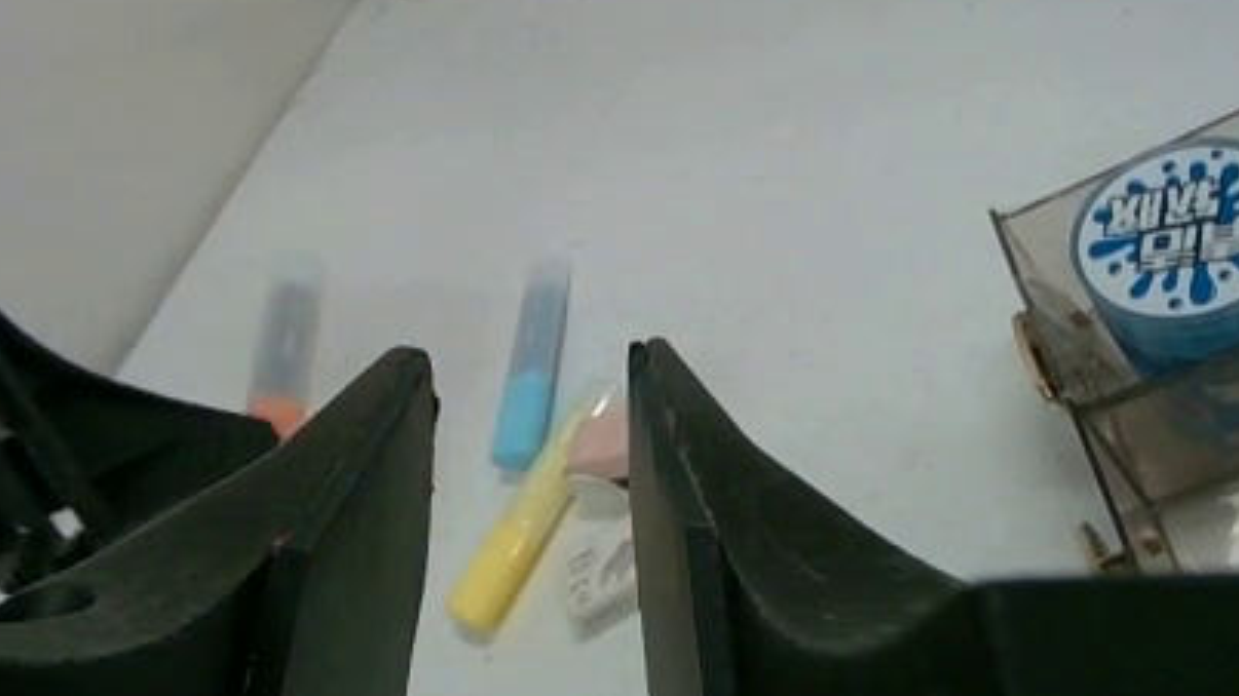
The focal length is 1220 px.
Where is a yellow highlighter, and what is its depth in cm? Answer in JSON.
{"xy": [522, 531], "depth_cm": 50.2}
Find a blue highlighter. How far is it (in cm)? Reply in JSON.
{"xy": [543, 309], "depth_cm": 60.9}
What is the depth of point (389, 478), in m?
0.113
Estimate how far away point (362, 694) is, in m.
0.099
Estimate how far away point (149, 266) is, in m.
0.900
